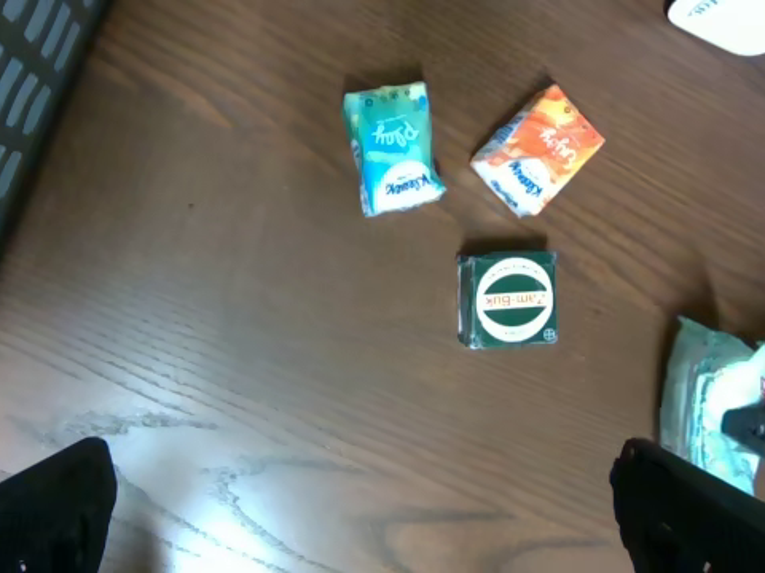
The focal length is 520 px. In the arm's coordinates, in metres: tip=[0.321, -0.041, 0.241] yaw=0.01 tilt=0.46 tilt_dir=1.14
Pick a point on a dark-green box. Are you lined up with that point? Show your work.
Dark-green box: pixel (506, 279)
Where the gripper would land: (278, 322)
Offset right in the image ≈ 0.146 m
Offset up in the image ≈ 0.031 m
Image right, in the arm's axes = (cos(yaw), sin(yaw)) = (cos(0.01), sin(0.01)) = (1.000, 0.010)
Image up, in the arm's axes = (-sin(yaw), cos(yaw)) = (-0.010, 1.000)
Move = offset right * image right + offset up * image up = 0.146 * (1.000, 0.010) + 0.031 * (-0.010, 1.000) = (0.146, 0.032) m
New position = tip + move = (0.321, -0.041) + (0.146, 0.032) = (0.467, -0.009) m
Distance to move = sqrt(0.146^2 + 0.032^2) = 0.149 m
Lined up (within 0.02 m)? 0.149 >= 0.02, so no
